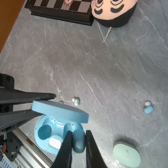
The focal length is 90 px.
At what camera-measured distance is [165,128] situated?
9.42 inches

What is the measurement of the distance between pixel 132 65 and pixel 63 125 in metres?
0.25

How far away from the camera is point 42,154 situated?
1.067 feet

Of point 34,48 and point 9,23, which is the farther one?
point 9,23

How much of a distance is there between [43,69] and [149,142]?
387 millimetres

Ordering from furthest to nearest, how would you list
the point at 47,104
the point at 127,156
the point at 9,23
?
1. the point at 9,23
2. the point at 127,156
3. the point at 47,104

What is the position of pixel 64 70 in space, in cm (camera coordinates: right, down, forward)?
(-7.3, -4.6, 33.6)

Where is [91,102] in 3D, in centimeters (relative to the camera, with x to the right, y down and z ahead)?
(2.0, 5.2, 29.5)

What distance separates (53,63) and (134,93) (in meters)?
0.28

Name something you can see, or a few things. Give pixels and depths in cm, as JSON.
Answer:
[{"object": "open blue charging case", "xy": [47, 135], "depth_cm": 10.9}]

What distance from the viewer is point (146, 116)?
0.827 feet

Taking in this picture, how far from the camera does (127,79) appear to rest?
276mm

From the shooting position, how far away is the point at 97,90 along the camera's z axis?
0.29 meters

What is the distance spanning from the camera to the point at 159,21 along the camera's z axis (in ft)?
0.90

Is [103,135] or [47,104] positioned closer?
[47,104]

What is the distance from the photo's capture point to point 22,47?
1.351 ft

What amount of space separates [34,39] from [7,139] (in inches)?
15.38

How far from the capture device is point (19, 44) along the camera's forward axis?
1.376 ft
